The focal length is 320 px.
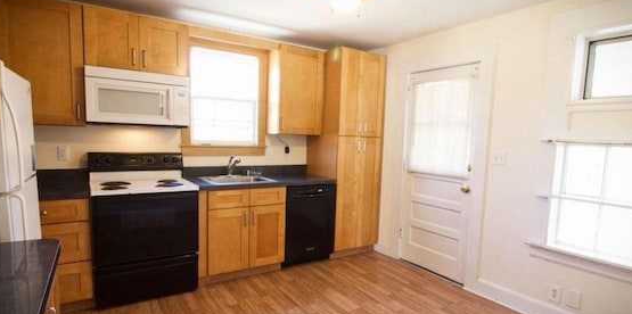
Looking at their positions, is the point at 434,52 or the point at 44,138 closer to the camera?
the point at 44,138

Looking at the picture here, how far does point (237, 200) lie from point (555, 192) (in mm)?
2465

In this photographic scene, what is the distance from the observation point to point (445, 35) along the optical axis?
2961mm

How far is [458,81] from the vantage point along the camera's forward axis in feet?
9.55

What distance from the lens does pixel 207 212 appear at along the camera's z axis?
105 inches

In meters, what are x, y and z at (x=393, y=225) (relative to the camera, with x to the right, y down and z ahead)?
(0.85, 0.76, 3.51)

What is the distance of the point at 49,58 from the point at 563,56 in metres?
3.63

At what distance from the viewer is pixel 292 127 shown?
3323 millimetres

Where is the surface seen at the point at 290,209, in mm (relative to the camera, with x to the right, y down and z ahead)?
(-246, 516, 3094)

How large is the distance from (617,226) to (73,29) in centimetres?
400

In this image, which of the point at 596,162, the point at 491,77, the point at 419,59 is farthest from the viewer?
the point at 419,59

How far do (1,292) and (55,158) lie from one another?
1.97 m

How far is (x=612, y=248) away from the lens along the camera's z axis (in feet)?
6.95

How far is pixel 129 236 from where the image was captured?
7.56 ft

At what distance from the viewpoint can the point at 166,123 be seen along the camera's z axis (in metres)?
2.64

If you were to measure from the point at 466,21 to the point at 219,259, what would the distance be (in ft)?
9.70

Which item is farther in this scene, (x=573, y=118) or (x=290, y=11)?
(x=290, y=11)

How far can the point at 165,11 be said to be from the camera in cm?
266

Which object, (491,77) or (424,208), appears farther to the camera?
(424,208)

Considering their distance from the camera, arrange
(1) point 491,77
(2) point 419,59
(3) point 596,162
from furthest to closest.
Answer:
(2) point 419,59 → (1) point 491,77 → (3) point 596,162

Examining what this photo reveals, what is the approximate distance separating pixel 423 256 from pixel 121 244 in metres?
2.70

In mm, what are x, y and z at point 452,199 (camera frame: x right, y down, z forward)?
(1268, 396, 2972)

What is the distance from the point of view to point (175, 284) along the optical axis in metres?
2.52
